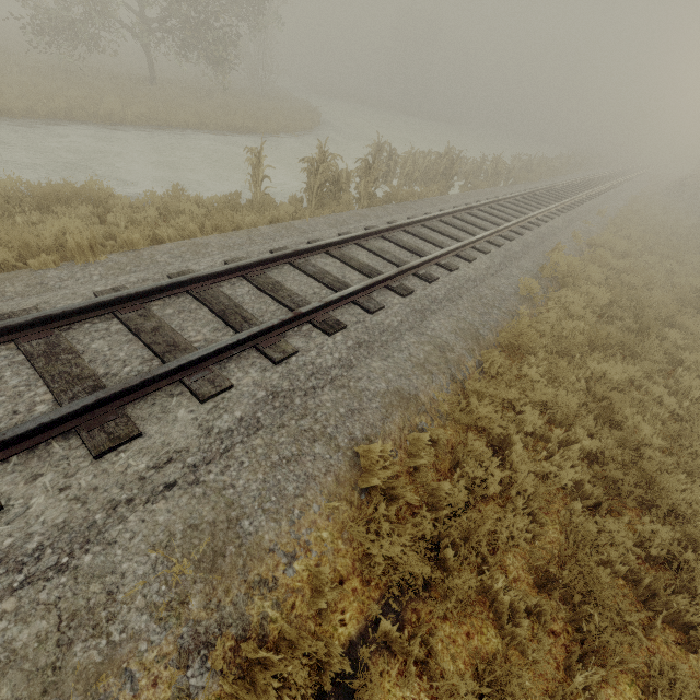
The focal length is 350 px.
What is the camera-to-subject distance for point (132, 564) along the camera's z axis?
2609 mm

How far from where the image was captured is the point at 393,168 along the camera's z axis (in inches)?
604

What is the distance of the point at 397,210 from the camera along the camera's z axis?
1104 cm

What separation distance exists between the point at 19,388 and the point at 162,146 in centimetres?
1422

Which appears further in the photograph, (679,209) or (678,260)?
(679,209)

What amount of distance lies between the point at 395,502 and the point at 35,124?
1773 centimetres

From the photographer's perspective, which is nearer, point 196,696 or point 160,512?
point 196,696

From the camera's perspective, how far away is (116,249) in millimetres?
6633

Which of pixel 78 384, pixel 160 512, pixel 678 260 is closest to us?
pixel 160 512

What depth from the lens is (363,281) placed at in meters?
6.53

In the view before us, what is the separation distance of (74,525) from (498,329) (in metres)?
6.50

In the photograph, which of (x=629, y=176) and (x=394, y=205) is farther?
(x=629, y=176)

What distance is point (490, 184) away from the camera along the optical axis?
62.0ft

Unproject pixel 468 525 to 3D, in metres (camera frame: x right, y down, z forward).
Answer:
(1.21, 1.79, 3.58)

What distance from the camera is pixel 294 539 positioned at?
3.10 m

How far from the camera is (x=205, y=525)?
291 cm

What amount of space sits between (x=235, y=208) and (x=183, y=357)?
659 cm

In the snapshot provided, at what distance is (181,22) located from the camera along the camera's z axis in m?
17.6

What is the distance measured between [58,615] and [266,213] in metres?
8.53

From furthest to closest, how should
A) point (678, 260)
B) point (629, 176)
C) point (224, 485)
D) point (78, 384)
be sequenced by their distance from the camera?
point (629, 176) → point (678, 260) → point (78, 384) → point (224, 485)

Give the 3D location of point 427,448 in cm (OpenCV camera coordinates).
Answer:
(91, 117, 413)
